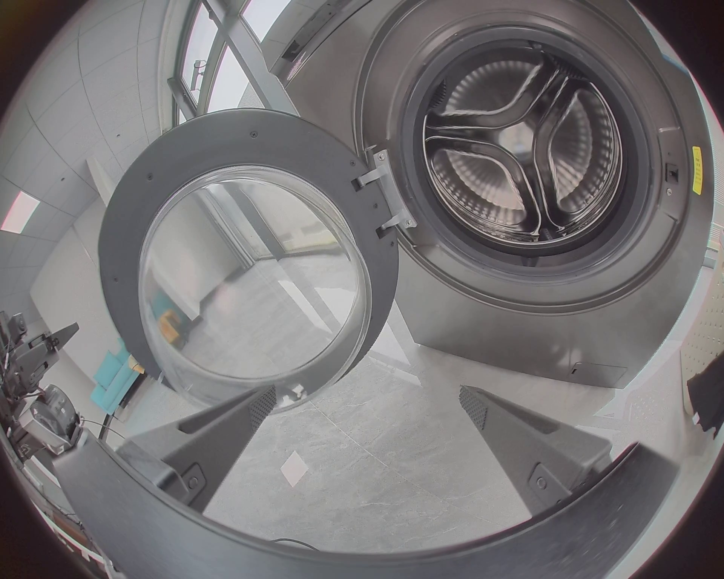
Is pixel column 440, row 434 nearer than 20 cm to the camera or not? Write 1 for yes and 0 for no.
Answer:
0
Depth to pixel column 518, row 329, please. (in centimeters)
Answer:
30.0 cm
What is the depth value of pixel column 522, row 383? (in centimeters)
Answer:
35.9 cm
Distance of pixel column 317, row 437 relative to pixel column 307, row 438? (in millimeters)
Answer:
38 mm
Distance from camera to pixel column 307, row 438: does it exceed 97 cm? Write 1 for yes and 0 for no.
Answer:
0
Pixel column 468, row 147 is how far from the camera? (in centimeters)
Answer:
37.6 cm
